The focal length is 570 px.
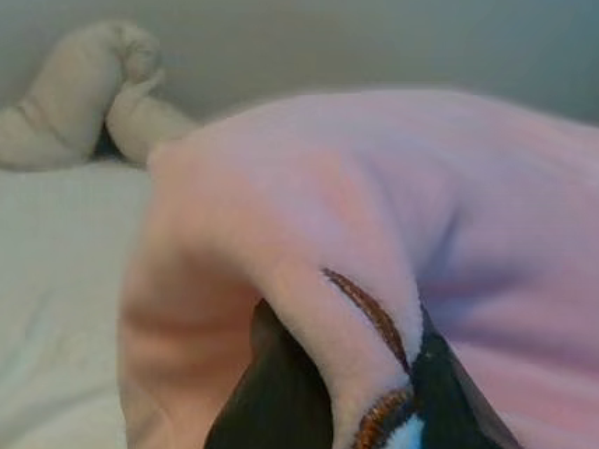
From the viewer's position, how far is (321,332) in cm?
6.2

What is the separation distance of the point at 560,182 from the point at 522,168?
1.2 centimetres

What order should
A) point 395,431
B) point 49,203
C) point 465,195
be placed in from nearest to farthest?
point 395,431, point 465,195, point 49,203

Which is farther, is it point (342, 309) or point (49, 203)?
point (49, 203)

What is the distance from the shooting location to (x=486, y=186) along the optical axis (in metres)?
0.124

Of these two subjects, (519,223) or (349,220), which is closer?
(349,220)

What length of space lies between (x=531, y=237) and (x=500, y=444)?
71mm

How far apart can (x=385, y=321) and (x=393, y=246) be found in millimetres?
14

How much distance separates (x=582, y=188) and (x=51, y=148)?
1.158m

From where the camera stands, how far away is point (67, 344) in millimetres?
574

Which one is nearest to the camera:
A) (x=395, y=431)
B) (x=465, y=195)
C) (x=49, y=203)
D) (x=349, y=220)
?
(x=395, y=431)

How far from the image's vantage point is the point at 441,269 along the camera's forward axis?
4.19 inches

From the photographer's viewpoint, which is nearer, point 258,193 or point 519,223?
point 258,193

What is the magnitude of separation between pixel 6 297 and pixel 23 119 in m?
0.618

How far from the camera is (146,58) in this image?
1.192 meters

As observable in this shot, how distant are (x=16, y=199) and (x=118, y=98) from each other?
13.56 inches

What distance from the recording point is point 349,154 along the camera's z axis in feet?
0.331

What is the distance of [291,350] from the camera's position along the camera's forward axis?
65 millimetres

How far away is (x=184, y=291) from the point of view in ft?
0.342

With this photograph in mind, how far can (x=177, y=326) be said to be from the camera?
0.115 metres

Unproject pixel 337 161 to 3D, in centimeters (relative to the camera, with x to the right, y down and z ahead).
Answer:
(0.7, -1.1, 9.7)

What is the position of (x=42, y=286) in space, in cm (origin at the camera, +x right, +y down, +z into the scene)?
(-31.0, 7.5, 68.4)

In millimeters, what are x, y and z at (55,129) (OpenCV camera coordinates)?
(-492, -191, 1155)
